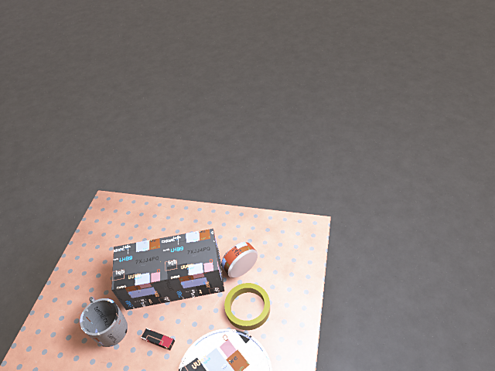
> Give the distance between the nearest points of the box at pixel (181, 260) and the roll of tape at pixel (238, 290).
19 millimeters
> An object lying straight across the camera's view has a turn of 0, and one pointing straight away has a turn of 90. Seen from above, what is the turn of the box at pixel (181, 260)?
9°
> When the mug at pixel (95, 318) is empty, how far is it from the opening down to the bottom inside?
69 millimeters
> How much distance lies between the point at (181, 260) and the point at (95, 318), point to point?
231 millimeters
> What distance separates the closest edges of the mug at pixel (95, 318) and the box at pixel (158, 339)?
41 millimeters
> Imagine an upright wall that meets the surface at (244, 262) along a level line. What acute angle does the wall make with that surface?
0°
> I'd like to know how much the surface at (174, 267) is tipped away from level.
0°
